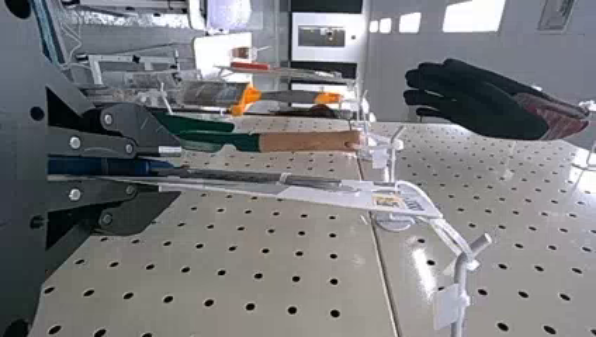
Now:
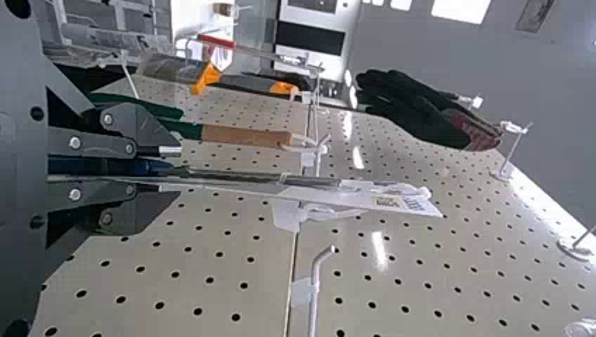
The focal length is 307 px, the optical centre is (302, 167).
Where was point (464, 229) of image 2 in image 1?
[576, 226]
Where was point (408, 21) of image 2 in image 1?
[420, 42]
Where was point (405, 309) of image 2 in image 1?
[549, 330]
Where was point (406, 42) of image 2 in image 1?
[422, 62]
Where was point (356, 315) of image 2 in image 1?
out of view
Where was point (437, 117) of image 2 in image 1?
[509, 103]
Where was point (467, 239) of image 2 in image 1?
[586, 237]
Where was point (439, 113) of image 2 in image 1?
[511, 98]
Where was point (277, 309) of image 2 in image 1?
out of view
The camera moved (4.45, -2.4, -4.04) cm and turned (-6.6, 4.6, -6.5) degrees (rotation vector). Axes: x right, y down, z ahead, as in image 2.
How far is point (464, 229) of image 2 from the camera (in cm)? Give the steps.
In image 1: (576, 226)
Lens distortion: small
With the camera's turn undone = (576, 226) rotated by (6.6, -4.6, 6.5) degrees = (524, 214)
Parallax in x = 524 - 464 = 60 px
Pixels from centre = 524 - 302 = 222 px
Depth = (focal length · move right - pixels from centre · move ahead) / parallax = (307 · 4.45 - 222 · (-4.04)) / 60 = (1366.15 - (-896.88)) / 60 = 2263.03 / 60 = 37.7 cm
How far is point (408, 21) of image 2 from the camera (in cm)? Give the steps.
In image 1: (420, 42)
Lens distortion: small
With the camera's turn undone = (420, 42) rotated by (6.6, -4.6, 6.5) degrees = (413, 17)
Parallax in x = 413 - 408 = 5 px, too small to triangulate
Depth by eye ≈ 295.7 cm
